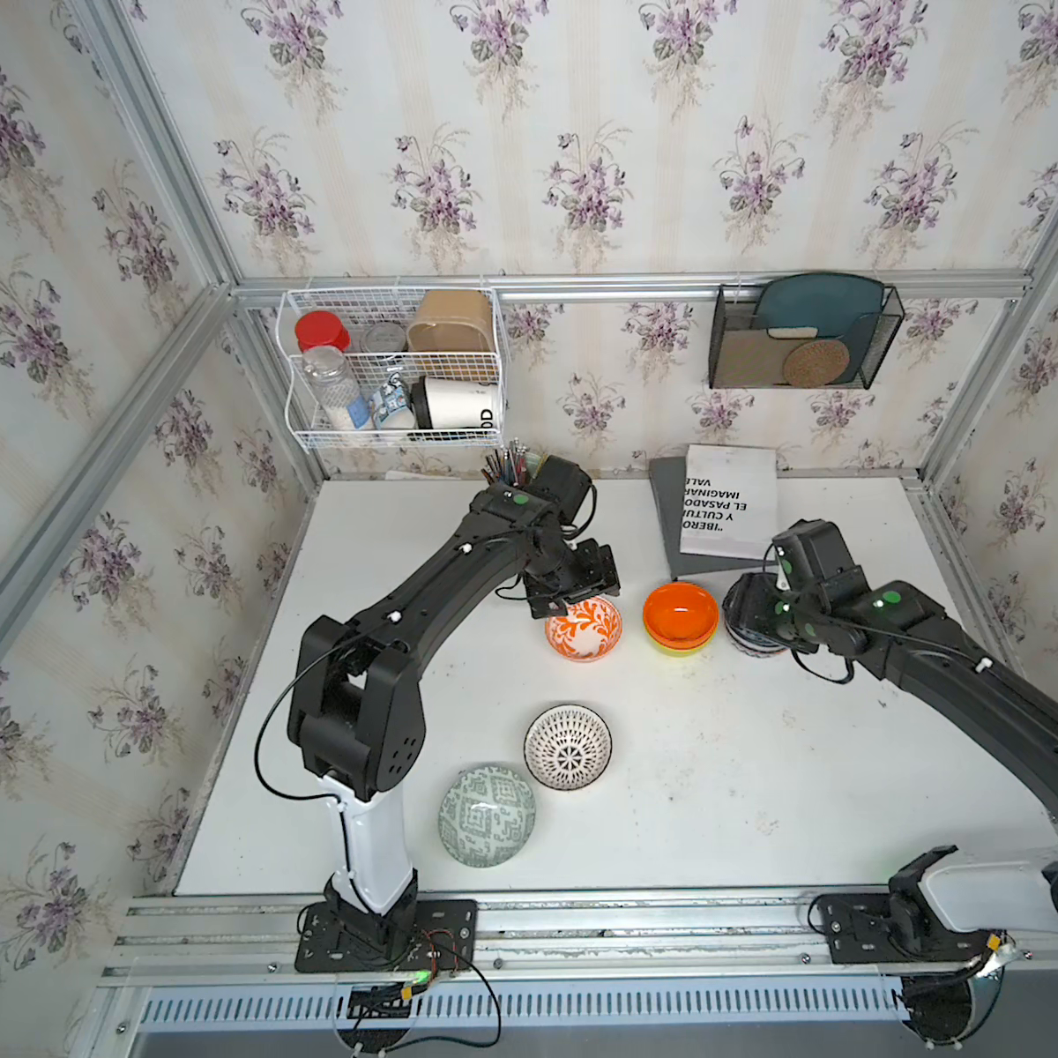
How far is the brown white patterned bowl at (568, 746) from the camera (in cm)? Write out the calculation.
Endpoints: (537, 778), (599, 715)
True span ~ 11.4 cm
Apparent span = sqrt((599 - 537)**2 + (778 - 715)**2) = 88 px
Focal length ~ 640 px
Distance = focal length * true span / apparent span = 640 * 11.4 / 88 = 82.9 cm
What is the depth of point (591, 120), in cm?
82.8
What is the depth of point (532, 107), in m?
0.818
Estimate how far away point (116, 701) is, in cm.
76.4
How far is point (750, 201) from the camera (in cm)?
90.8
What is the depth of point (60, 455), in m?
0.701
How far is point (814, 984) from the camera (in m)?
0.721
